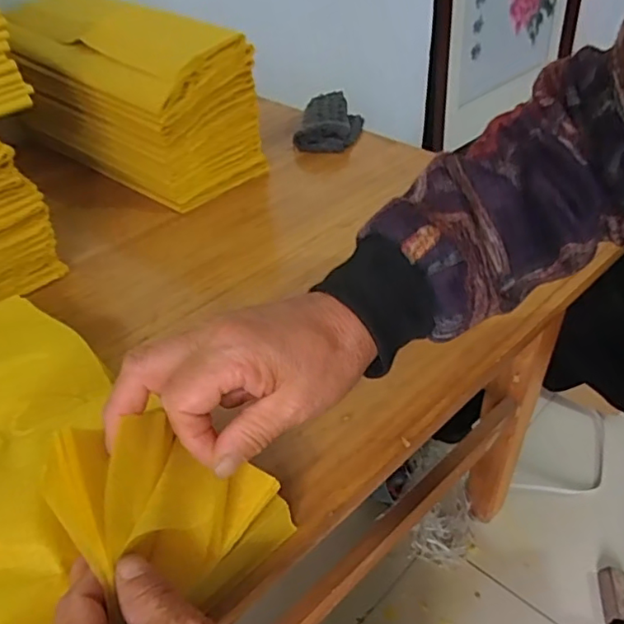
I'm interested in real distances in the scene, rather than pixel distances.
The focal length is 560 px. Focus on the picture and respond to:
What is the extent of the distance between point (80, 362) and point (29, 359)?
1.19 inches

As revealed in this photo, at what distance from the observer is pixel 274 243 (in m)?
0.537

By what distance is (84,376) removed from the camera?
372 millimetres

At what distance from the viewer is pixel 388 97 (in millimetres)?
1349

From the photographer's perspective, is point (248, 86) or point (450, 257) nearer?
point (450, 257)

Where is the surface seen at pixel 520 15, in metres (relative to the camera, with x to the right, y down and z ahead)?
(0.550, -0.766, 1.593)

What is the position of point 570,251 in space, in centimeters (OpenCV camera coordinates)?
(15.7, -3.6, 34.6)

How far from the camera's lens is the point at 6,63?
0.481 m

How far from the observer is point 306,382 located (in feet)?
0.882

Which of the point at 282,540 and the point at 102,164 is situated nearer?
the point at 282,540

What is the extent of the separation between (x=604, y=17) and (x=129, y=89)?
5.679ft

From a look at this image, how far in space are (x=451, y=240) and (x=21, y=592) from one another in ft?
0.867

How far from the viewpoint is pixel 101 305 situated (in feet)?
1.590

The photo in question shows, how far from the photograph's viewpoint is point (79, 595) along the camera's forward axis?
22.3cm

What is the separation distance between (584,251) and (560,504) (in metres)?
0.594

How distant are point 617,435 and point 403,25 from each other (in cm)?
92.6

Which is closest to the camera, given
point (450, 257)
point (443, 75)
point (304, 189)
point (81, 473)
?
point (81, 473)

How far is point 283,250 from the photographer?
0.527 m

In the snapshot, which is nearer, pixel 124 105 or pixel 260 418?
pixel 260 418

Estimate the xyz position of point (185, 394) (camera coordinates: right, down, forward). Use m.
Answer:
(-0.058, 0.039, 0.258)

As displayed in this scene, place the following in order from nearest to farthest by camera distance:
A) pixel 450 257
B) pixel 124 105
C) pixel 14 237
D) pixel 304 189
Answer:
1. pixel 450 257
2. pixel 14 237
3. pixel 124 105
4. pixel 304 189

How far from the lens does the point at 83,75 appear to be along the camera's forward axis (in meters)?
0.583

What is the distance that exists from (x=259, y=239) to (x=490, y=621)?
557mm
